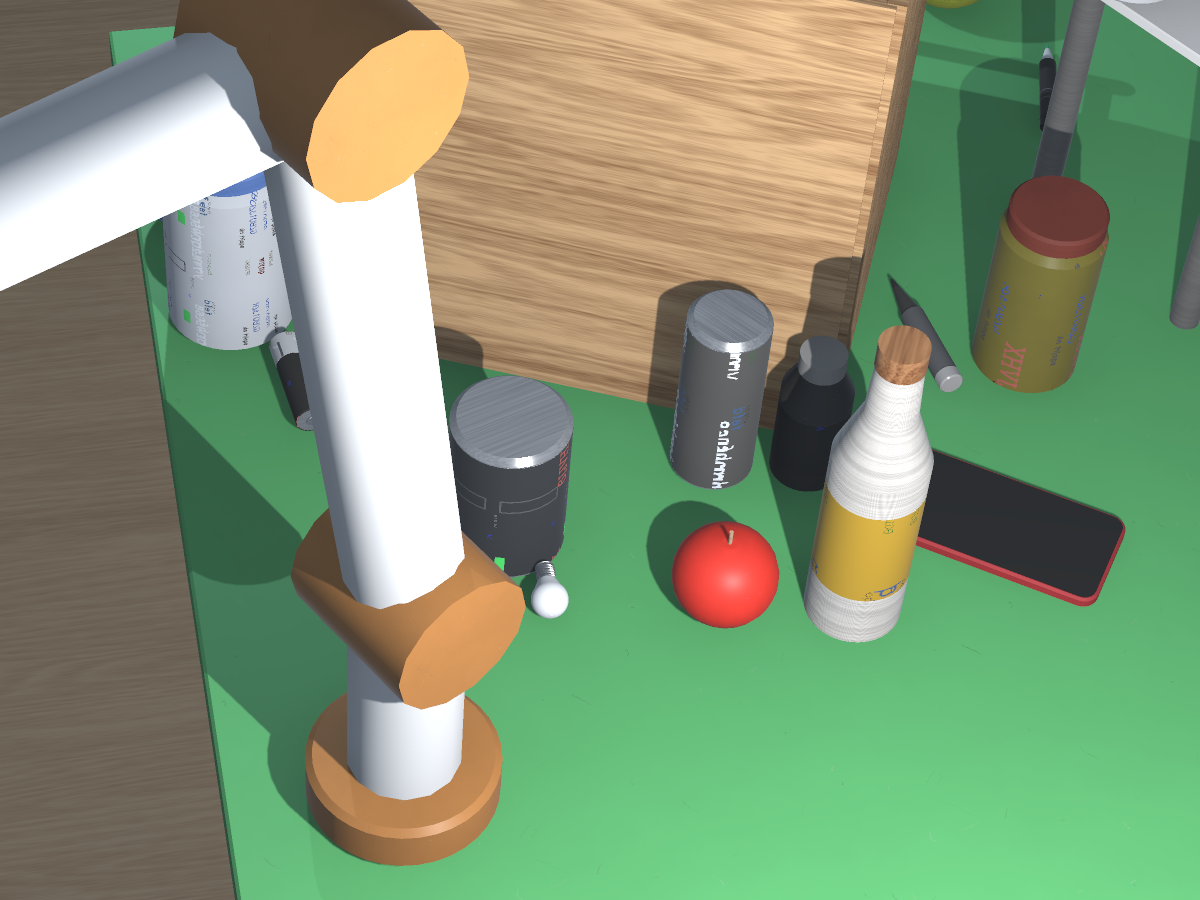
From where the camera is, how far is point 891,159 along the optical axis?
6.456 ft

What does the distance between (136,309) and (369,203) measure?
196.6 centimetres

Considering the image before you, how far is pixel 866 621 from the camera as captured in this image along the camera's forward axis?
178.8 centimetres

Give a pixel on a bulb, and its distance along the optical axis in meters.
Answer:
(548, 592), 1.784 meters

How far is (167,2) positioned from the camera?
354.4 centimetres

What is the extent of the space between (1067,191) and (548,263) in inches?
13.08

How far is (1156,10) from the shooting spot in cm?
186.0

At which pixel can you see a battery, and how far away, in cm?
[292, 377], 189.0 cm

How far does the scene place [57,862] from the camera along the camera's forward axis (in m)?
2.733

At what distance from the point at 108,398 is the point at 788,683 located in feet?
4.897

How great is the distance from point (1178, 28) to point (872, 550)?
1.299ft

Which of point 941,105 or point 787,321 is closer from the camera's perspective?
point 787,321

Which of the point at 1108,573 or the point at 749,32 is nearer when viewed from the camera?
the point at 749,32

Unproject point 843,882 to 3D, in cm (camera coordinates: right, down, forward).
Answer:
(13.8, 24.6, 168.6)

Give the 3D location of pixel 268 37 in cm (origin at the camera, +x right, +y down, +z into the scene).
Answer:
(-13.5, -16.9, 121.2)

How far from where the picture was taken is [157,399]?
312.1cm

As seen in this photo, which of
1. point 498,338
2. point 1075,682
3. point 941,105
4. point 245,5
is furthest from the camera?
point 941,105

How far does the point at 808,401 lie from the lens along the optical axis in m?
1.825

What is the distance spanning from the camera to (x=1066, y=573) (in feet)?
6.032
